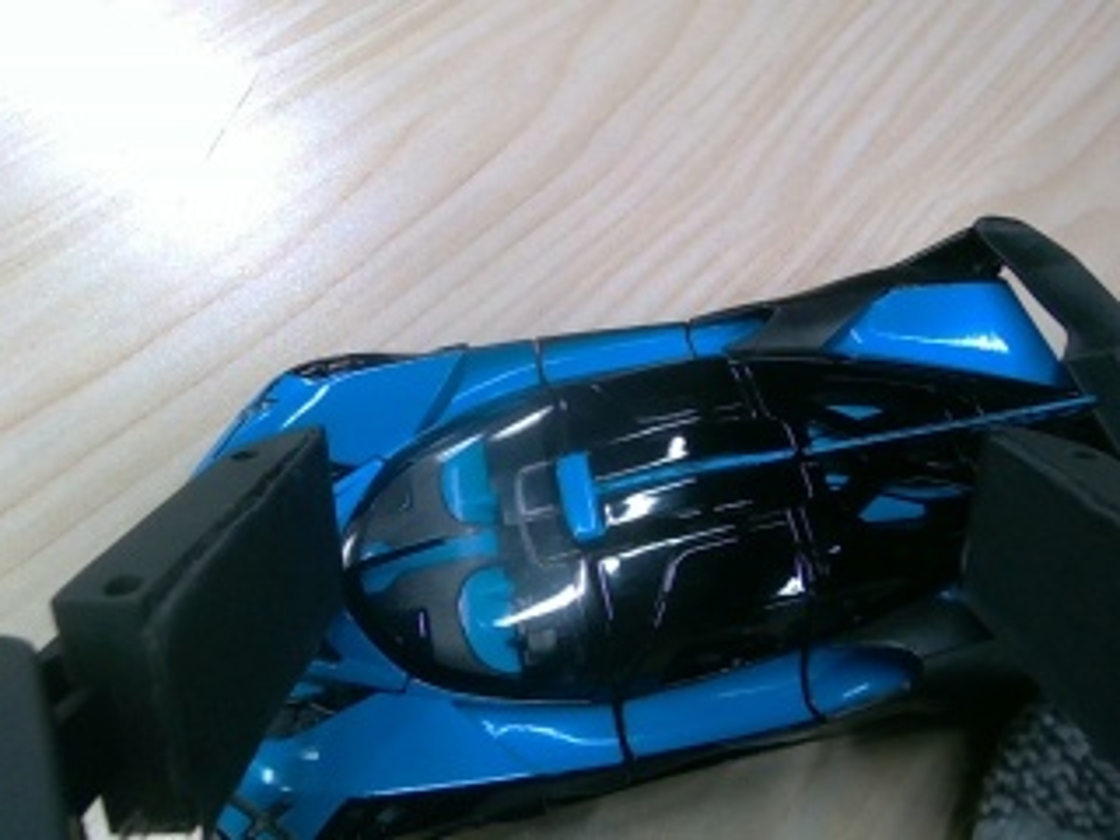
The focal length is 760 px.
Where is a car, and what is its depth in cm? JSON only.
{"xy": [652, 512], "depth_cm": 9.3}
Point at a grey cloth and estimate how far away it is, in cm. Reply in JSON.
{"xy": [1058, 796], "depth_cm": 9.2}
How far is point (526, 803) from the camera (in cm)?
8.9
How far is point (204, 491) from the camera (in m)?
0.074
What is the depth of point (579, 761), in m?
0.089
